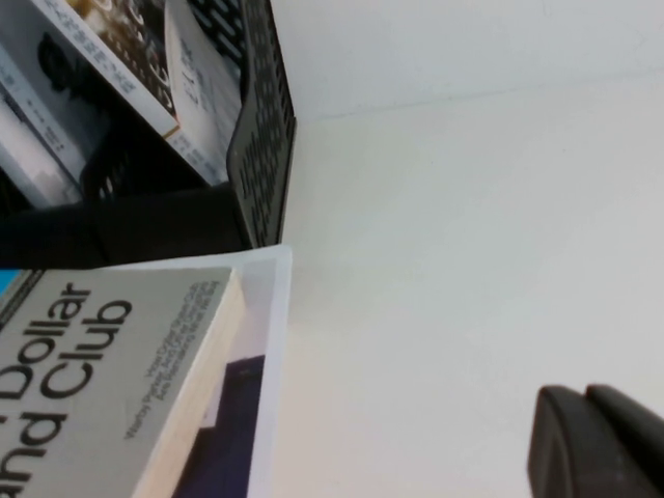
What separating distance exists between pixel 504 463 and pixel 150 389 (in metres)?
0.159

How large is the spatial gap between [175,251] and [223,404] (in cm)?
11.5

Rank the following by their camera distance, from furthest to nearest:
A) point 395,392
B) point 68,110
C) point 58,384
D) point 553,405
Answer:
point 68,110, point 395,392, point 58,384, point 553,405

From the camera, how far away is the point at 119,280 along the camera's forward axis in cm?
32.0

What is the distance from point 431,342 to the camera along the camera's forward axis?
350mm

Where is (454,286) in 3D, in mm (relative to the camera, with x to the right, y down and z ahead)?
(76, 14, 382)

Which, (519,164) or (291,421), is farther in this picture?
(519,164)

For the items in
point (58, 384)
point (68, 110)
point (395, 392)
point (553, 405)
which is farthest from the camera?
point (68, 110)

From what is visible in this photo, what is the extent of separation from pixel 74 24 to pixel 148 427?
0.208 metres

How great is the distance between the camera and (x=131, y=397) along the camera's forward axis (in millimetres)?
258

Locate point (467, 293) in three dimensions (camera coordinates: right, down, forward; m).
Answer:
(0.082, 0.018, 0.376)

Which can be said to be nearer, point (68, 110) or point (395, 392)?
point (395, 392)

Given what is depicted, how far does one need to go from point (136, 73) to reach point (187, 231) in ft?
0.298

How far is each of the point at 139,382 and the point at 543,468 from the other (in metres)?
0.193

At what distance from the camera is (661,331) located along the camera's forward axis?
1.085 ft

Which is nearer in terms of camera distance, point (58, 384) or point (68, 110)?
point (58, 384)

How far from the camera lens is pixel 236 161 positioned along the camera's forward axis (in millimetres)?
349

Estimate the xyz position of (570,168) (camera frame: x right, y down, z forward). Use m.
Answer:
(0.175, -0.069, 0.462)

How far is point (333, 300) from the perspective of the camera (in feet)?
1.280

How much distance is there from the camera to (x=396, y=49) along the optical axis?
1.811 ft

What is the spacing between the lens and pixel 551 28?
538 mm

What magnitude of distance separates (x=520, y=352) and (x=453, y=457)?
0.074 meters

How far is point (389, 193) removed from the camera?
0.475 metres
